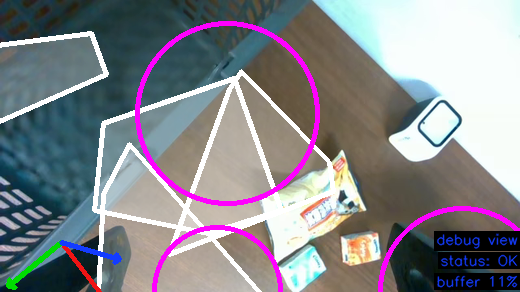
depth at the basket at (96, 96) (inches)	16.1
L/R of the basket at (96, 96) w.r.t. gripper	left
